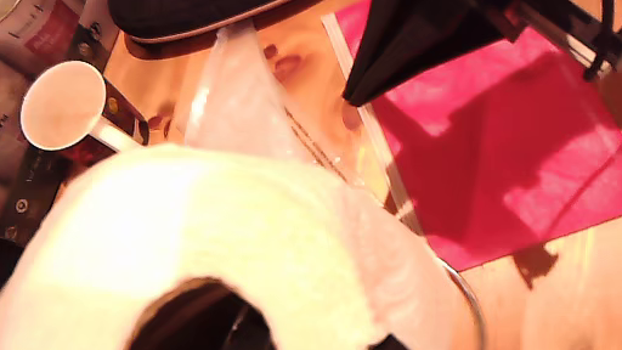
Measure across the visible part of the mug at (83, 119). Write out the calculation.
True size ≈ 7.1 cm
Endpoints: (53, 150), (114, 89)
Size in pixels = √((114 - 53)² + (150 - 89)²) = 86 px
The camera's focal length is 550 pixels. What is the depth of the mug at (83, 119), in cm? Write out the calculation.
Depth = focal length · true size / size in pixels = 550 · 7.1 / 86 = 45.4 cm
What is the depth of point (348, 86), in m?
0.294
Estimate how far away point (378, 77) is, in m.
0.282
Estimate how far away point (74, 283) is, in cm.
10.9
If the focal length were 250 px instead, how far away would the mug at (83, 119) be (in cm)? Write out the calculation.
Depth = focal length · true size / size in pixels = 250 · 7.1 / 86 = 20.6 cm
